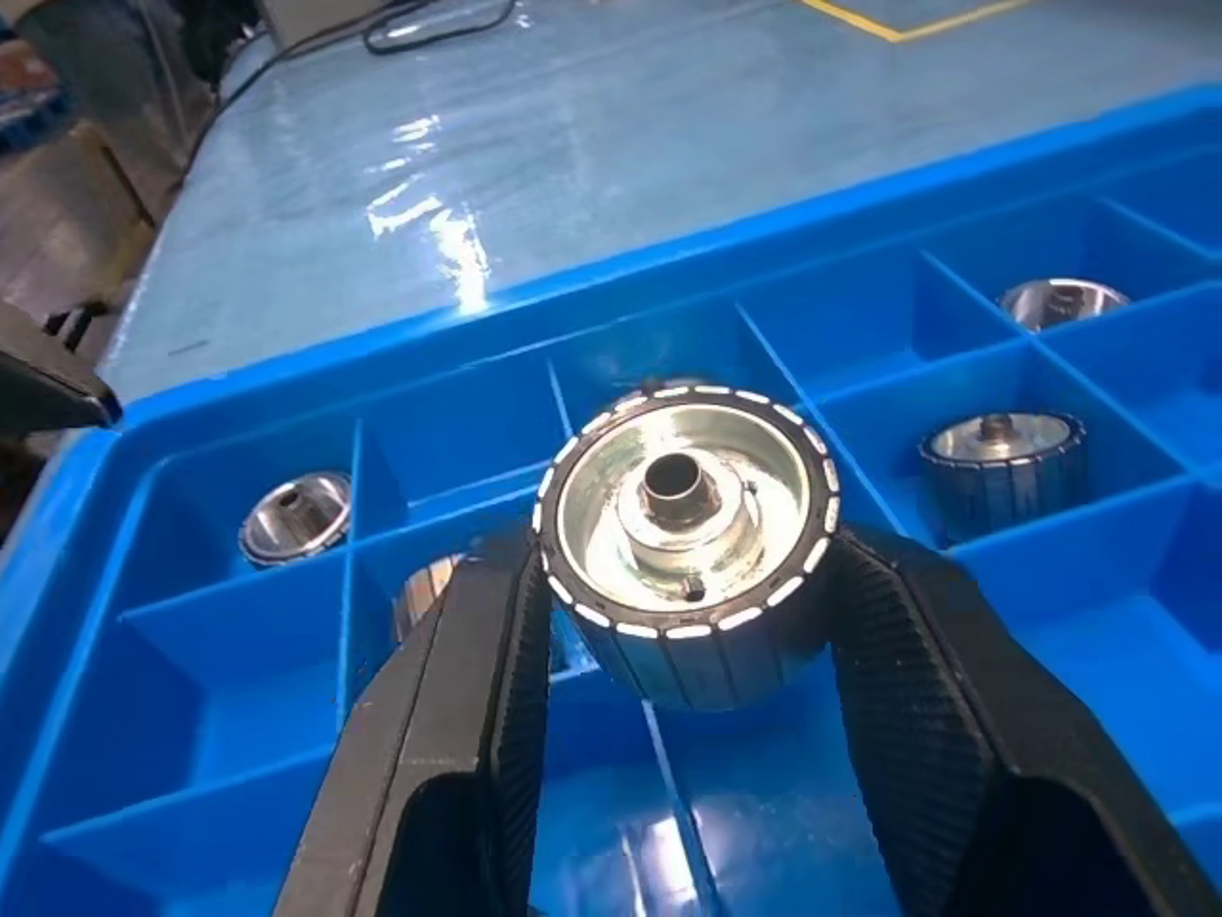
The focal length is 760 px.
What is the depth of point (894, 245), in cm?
18.5
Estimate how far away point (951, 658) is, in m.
0.067
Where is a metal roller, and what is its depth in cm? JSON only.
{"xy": [688, 537], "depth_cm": 8.6}
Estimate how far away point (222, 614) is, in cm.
15.7
